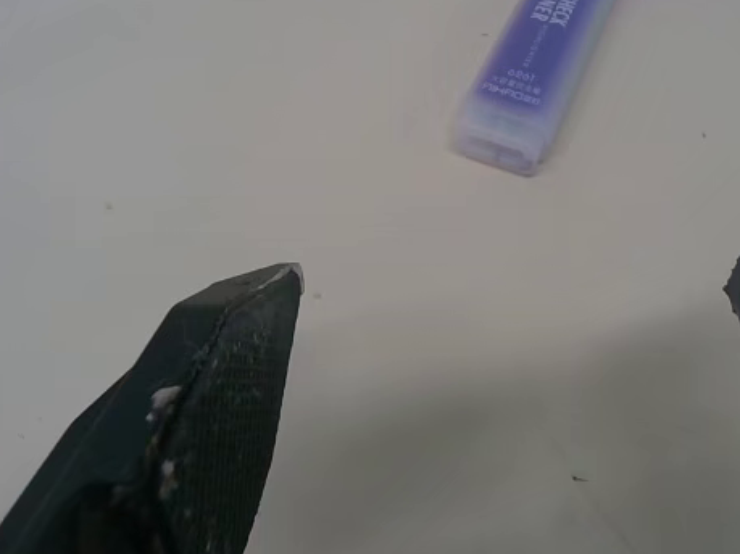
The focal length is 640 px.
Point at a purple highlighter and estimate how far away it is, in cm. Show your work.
Pixel: (550, 33)
Endpoints: (515, 9), (594, 49)
Size in the image = sqrt((594 - 515)^2 + (49 - 9)^2) = 89 px
Physical size ≈ 2.5 cm
Depth = focal length * physical size / size in the image = 640 * 2.5 / 89 = 18.0 cm
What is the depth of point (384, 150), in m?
0.17
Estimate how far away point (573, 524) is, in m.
0.12
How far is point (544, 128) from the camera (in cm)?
16.1
